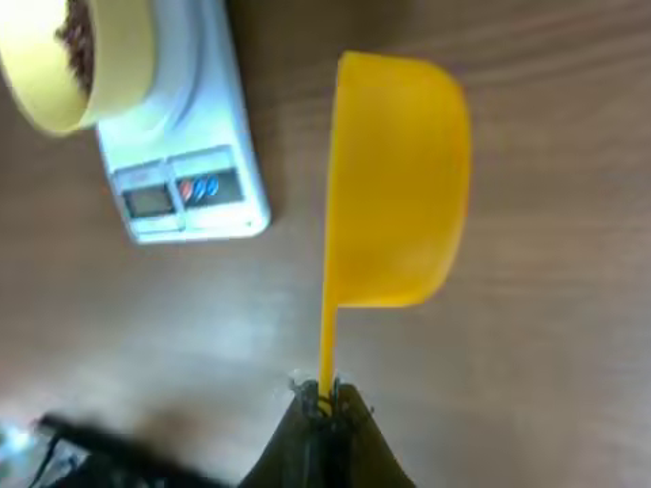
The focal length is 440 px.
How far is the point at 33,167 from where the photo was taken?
19.40 inches

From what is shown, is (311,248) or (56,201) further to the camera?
(56,201)

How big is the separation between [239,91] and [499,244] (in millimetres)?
188

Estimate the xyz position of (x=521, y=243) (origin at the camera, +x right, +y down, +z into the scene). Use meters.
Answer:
(0.101, 0.000, 0.224)

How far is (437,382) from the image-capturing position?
26.9cm

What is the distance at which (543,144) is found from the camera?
8.18 inches

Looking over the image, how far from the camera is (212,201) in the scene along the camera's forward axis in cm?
31.5

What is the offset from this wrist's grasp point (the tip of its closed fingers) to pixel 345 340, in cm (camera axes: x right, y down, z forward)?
(1.2, 3.2, 20.6)

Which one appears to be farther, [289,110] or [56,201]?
[56,201]

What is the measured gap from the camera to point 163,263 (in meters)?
0.397

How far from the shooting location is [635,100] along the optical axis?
0.184m

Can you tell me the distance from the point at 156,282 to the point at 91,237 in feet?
0.346

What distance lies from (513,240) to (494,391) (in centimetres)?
8.9

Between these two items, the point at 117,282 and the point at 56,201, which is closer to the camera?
the point at 117,282

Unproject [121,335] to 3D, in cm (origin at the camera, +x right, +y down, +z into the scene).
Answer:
(-21.5, 9.6, 46.6)

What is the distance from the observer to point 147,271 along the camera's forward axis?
41.3 cm

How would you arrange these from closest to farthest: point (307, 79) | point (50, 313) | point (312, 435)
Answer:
point (312, 435) → point (307, 79) → point (50, 313)

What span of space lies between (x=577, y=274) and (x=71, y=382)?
59.2 centimetres

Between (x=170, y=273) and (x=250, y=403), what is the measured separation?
134 mm

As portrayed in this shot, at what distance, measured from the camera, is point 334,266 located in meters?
0.089

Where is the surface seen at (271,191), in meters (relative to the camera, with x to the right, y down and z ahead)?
(-0.037, -0.036, 0.308)

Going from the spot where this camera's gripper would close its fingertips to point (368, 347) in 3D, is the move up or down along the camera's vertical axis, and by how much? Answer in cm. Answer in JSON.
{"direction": "down", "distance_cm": 3.4}

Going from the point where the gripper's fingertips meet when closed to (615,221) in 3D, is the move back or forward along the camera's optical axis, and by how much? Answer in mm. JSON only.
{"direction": "forward", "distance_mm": 104}

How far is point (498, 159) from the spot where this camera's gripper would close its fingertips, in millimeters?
171

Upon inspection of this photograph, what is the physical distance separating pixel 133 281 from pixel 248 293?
154 mm

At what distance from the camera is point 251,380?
1.200 ft

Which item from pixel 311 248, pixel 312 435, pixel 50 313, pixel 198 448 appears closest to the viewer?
pixel 312 435
